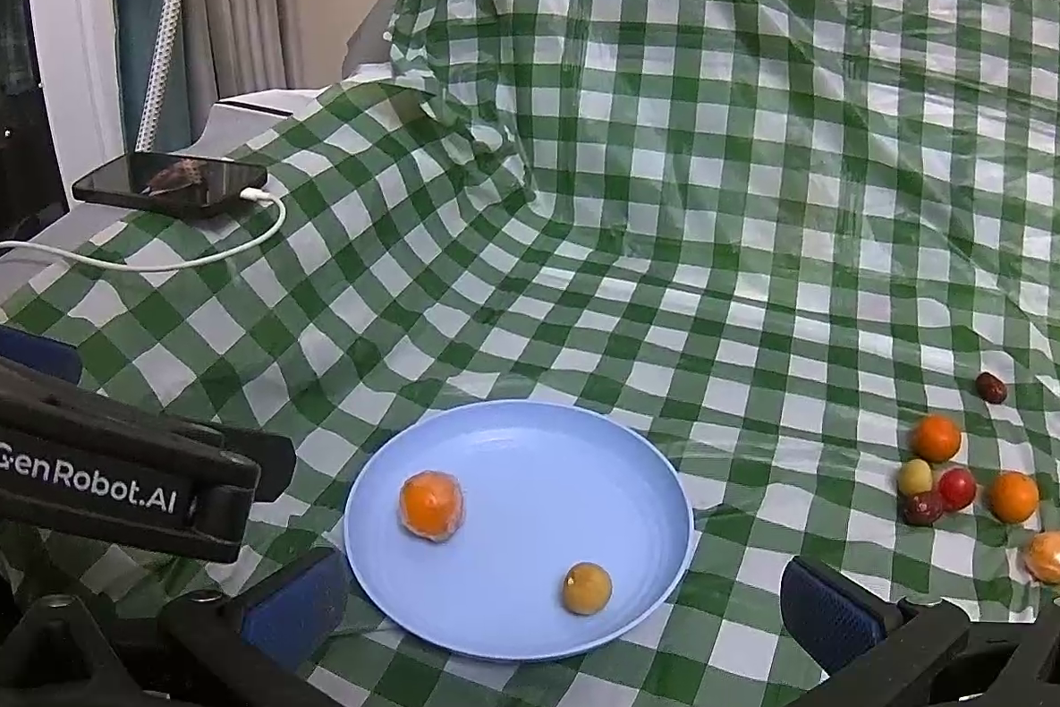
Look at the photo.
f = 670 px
**Question:** Measured from the small red fruit at (955, 485), is the dark phone at (180, 186) up or down in the camera frame?
**Answer:** up

**Question:** Direction in the image for moving the small dark brown fruit at (990, 387) to the dark phone at (180, 186)? Answer up or down.
**Answer:** up

**Question:** In the frame, is the dark phone at (180, 186) to the right or to the left of the small dark brown fruit at (990, 387)?
**Answer:** left

**Question:** Suppose the fingers open to 6cm. Is the orange fruit at (428, 505) too wide to slip between them?
**Answer:** no

**Question:** In the image, going from the orange fruit at (428, 505) to the small dark brown fruit at (990, 387), is the direction up or down?
**Answer:** up

**Question:** In the wrist camera image, does the small red fruit at (955, 485) need to be moved right or left to be at the orange fruit at (428, 505)?
**Answer:** left

